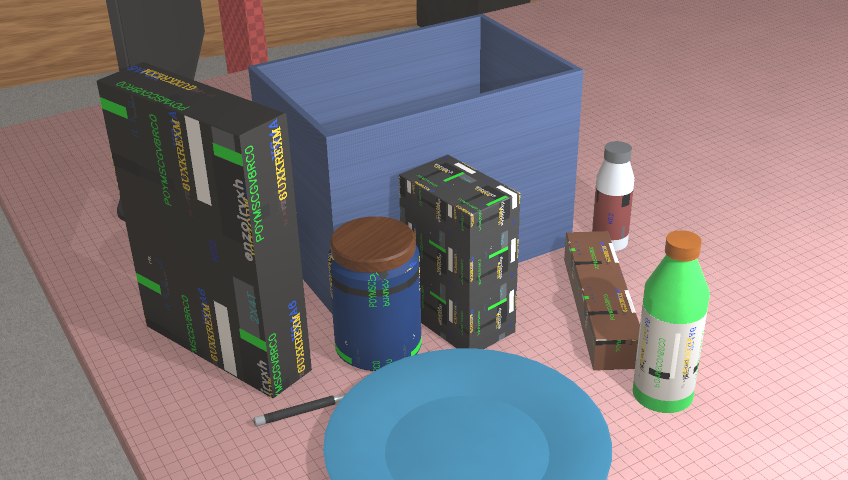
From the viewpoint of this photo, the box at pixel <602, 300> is 105.1 centimetres away.
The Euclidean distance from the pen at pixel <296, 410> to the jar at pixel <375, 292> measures 13.3 centimetres.
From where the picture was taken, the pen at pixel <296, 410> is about 96.6 centimetres away.
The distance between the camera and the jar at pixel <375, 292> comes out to 96.5 centimetres.
